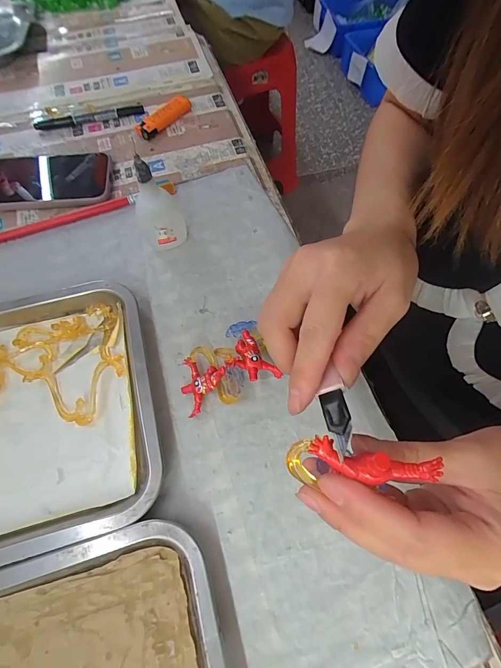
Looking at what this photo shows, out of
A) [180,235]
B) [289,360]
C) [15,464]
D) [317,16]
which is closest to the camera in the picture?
[289,360]

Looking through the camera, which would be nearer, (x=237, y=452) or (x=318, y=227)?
(x=237, y=452)

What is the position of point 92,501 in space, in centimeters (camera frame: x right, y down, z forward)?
(-12.1, 12.8, 25.5)

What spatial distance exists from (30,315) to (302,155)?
5.024 ft

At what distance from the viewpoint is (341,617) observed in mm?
225

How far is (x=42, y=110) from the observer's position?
1.467 ft

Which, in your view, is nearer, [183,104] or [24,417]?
[24,417]

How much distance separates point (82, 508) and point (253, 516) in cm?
13.0

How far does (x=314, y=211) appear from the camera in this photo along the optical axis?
4.544 ft

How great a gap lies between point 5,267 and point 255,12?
3.463 feet

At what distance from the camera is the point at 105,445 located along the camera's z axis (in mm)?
275

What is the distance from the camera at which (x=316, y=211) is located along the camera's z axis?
1386 mm

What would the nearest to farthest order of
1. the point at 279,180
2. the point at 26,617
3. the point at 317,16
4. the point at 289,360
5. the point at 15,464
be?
the point at 289,360 < the point at 26,617 < the point at 15,464 < the point at 279,180 < the point at 317,16

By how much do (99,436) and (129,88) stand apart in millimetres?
499

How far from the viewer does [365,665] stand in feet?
0.70

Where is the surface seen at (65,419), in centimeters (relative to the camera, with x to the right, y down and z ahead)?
(-15.4, 7.1, 27.8)

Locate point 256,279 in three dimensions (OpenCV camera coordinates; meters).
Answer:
(0.006, -0.055, 0.339)

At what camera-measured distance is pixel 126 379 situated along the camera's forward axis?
0.29 m

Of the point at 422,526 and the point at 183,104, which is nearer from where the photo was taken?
the point at 422,526

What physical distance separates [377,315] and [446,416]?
181 mm

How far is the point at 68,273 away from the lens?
351mm

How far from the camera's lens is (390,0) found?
1.99m

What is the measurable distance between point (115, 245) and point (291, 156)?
4.001 feet
